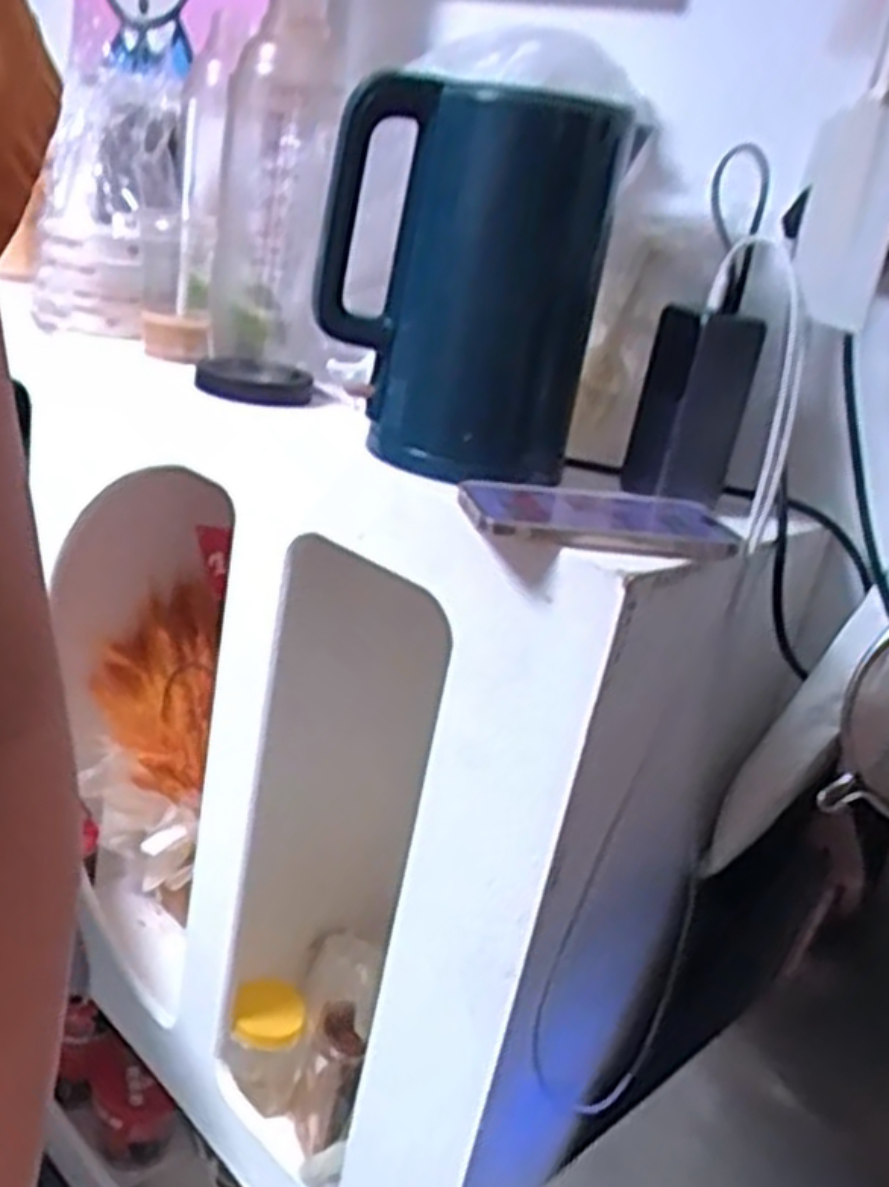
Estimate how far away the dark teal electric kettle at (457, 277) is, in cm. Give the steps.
Endpoints: (493, 83), (415, 474)
Actual size ≈ 26.6 cm
Size in the image = √((493 − 415)² + (474 − 83)²) = 399 px
Focal length ≈ 1080 px
Depth = focal length × actual size / size in the image = 1080 × 26.6 / 399 = 72.0 cm
